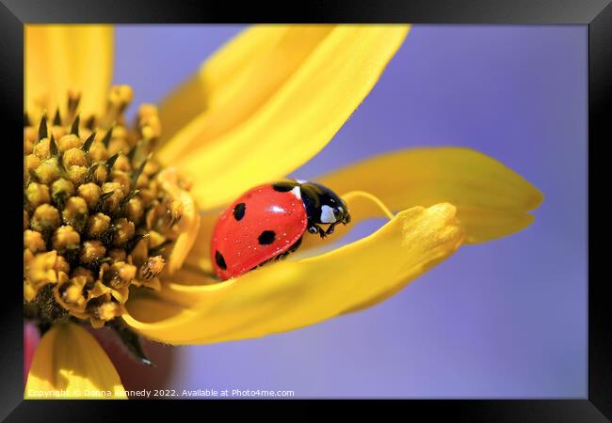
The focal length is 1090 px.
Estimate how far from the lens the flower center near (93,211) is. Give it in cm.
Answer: 5.5 centimetres from the camera.
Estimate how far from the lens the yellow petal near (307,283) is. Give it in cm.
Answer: 4.7 centimetres from the camera.
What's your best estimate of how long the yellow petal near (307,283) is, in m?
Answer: 0.015 metres.
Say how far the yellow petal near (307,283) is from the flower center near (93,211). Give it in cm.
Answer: 1.4 centimetres
